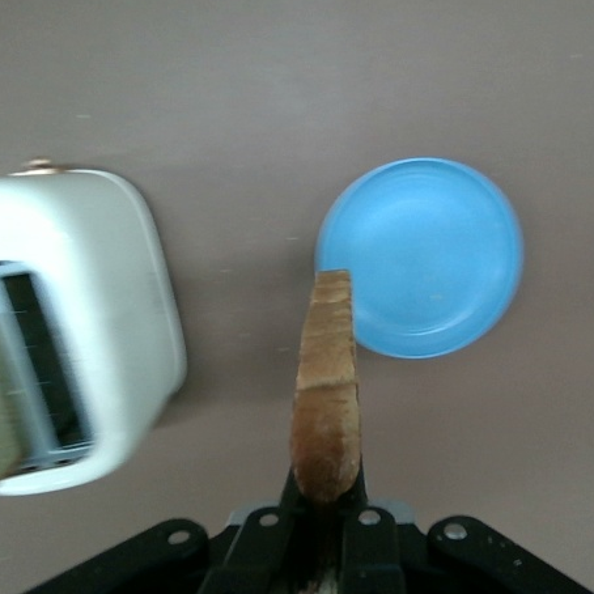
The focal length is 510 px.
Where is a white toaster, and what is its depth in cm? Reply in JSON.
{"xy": [51, 254], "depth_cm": 32.4}
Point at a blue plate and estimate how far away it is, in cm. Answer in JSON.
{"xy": [424, 234], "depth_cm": 50.4}
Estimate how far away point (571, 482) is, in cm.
59.6
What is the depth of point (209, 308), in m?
0.503
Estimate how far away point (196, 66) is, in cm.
45.1
